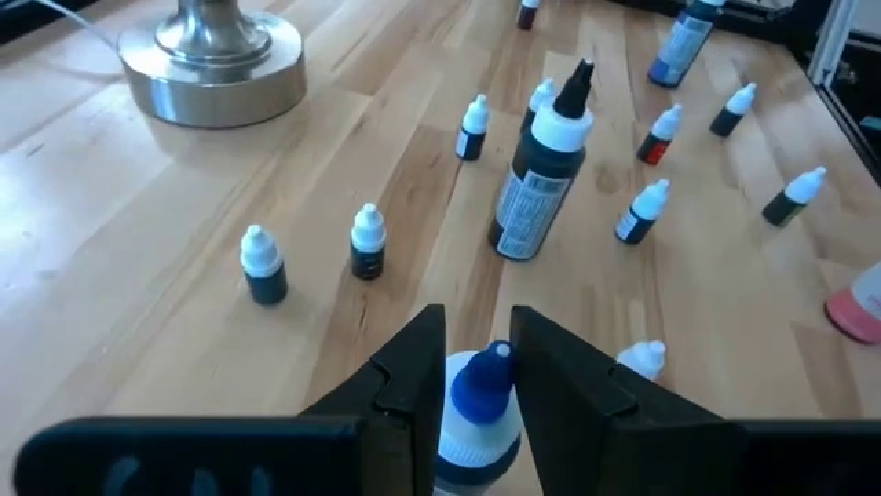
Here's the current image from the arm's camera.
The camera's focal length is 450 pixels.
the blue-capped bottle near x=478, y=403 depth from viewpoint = 0.10 meters.
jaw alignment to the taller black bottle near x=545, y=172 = 0.04 meters to the right, 0.02 meters up.
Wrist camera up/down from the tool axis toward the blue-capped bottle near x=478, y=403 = Down.
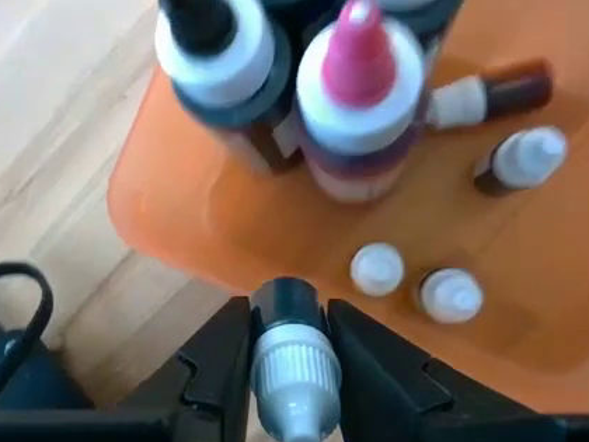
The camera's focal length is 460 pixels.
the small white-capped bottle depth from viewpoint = 0.08 meters.
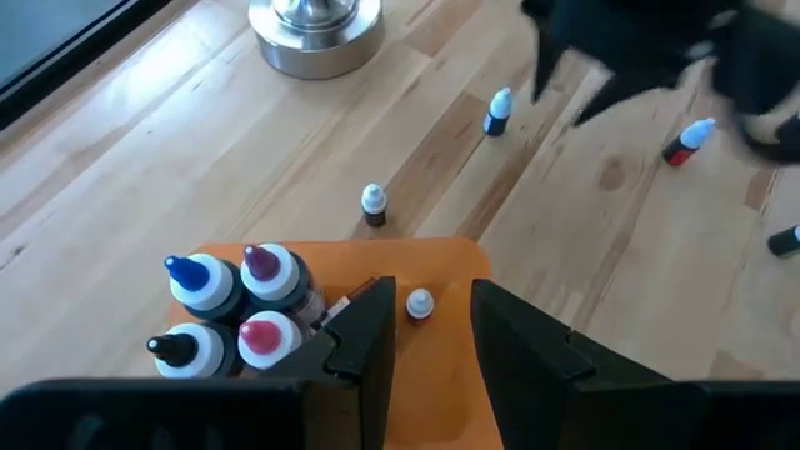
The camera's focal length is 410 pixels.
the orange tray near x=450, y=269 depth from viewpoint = 0.31 meters.
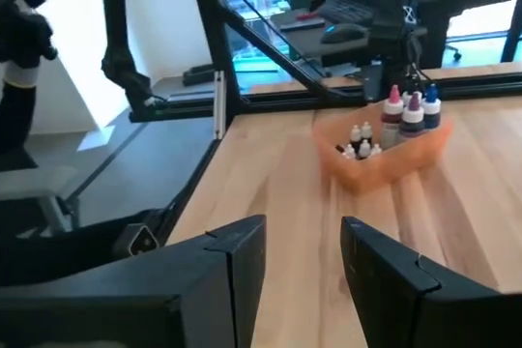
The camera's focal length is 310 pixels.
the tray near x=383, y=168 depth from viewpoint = 0.45 meters.
